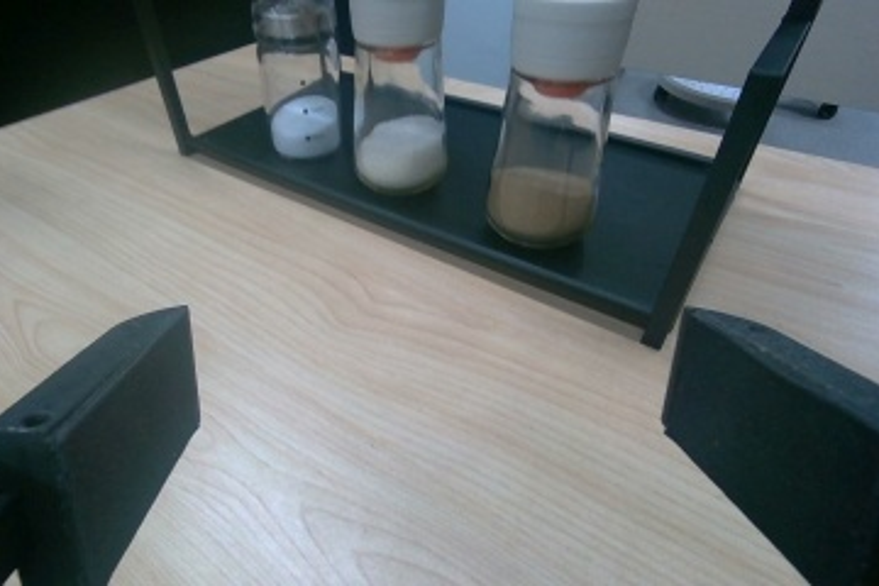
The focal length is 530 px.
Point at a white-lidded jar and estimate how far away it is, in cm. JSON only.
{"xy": [572, 32], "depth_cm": 24.3}
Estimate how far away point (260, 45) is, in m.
0.378
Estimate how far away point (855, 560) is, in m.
0.063
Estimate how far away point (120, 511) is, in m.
0.071
